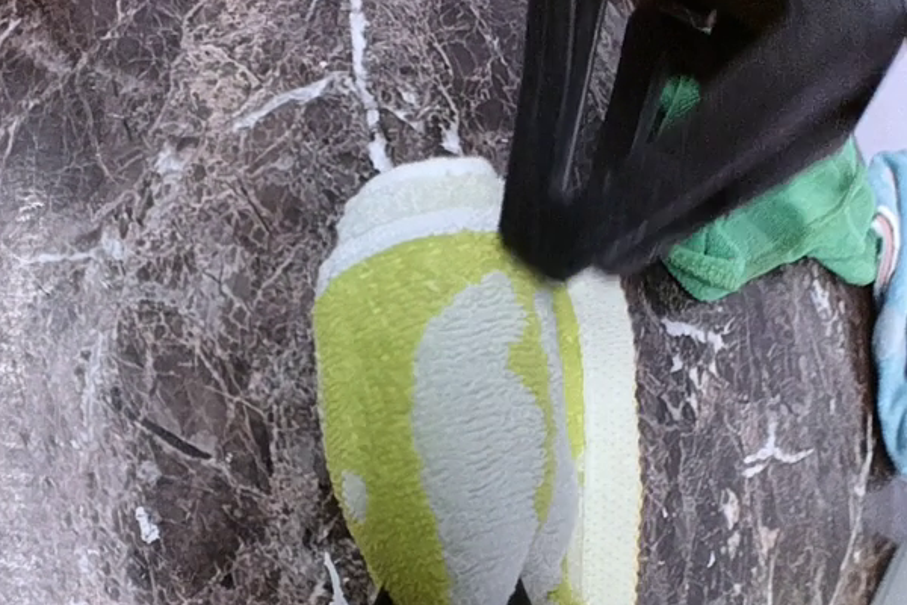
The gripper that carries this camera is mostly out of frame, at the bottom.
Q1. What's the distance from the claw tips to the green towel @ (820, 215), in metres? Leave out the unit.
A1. 0.234

